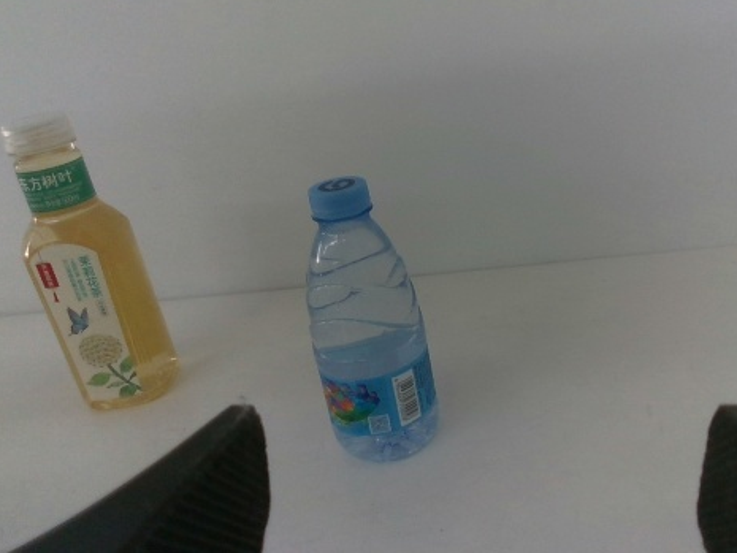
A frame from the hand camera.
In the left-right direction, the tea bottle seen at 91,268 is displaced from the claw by 24 centimetres to the left.
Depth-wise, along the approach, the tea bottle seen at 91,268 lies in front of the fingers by 34 centimetres.
